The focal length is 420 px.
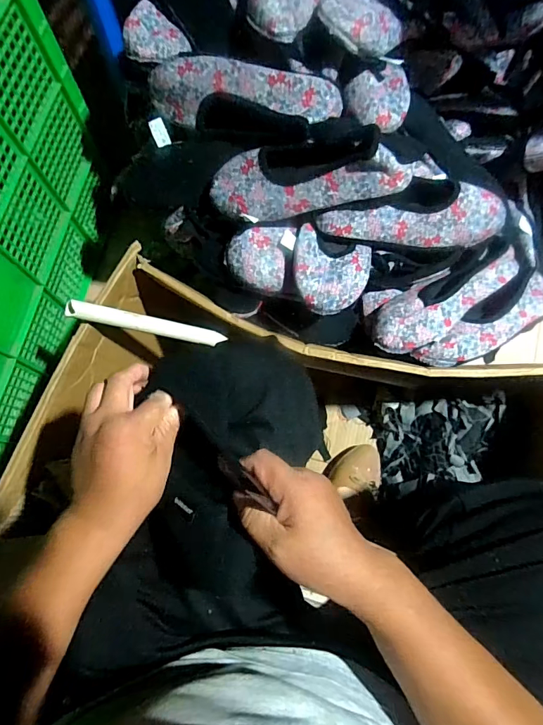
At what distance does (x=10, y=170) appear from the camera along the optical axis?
25.85 inches

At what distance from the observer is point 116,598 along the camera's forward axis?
38.4 centimetres

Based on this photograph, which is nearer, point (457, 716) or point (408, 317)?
point (457, 716)

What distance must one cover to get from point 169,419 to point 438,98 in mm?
715

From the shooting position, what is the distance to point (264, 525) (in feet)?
1.01

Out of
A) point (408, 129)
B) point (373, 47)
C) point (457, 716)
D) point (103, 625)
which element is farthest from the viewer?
point (408, 129)

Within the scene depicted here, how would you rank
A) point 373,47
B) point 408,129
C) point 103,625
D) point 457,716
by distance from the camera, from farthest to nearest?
1. point 408,129
2. point 373,47
3. point 103,625
4. point 457,716

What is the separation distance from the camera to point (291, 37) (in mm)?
545

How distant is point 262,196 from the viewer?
0.55 m

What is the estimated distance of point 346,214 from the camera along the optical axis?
56.7 cm

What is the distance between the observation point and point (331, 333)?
65.3 cm

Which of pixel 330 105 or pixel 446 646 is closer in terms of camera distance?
pixel 446 646

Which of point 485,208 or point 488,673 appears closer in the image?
point 488,673

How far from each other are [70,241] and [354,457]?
0.69 metres

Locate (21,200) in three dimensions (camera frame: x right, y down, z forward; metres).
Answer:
(-0.408, -0.265, 0.692)

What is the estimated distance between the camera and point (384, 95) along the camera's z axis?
59.3 centimetres

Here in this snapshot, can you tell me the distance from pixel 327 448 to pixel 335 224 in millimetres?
431

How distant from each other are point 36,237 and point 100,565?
24.63 inches

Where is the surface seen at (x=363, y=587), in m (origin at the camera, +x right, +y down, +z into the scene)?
(0.064, 0.156, 0.294)

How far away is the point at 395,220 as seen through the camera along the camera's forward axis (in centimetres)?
56.9

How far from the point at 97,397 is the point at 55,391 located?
25.4 centimetres

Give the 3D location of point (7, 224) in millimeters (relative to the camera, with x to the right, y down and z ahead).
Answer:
(-418, -218, 671)

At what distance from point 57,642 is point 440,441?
651mm
